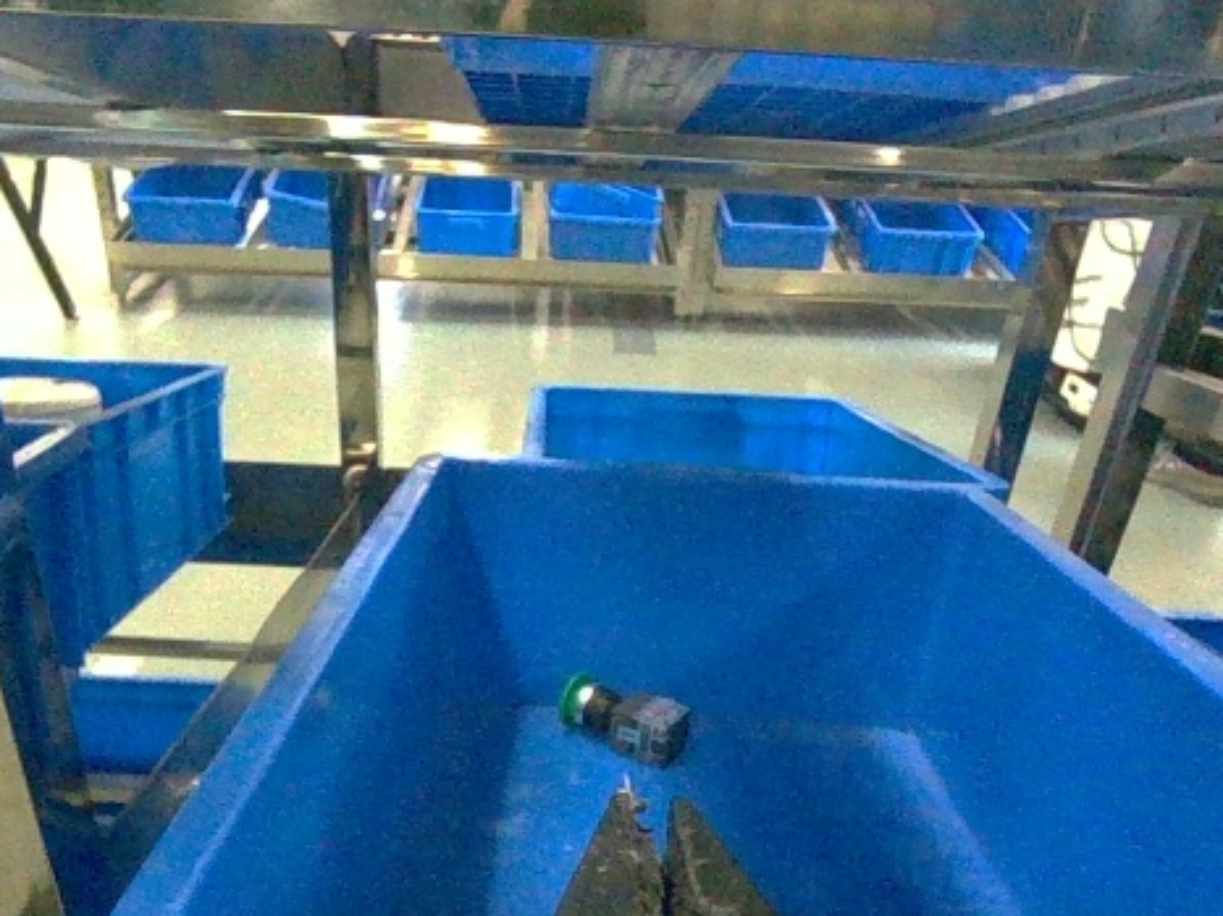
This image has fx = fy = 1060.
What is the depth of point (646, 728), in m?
0.64
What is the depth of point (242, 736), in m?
0.32
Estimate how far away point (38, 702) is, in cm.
34.6
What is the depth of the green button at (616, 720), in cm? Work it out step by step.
Physical span ≈ 8.3 cm
Endpoints: (559, 705), (686, 738)
Apparent span = √((686 - 559)² + (738 - 705)²) = 131 px
Distance from the camera = focal length × physical span / apparent span = 1060 × 8.3 / 131 = 67.2 cm
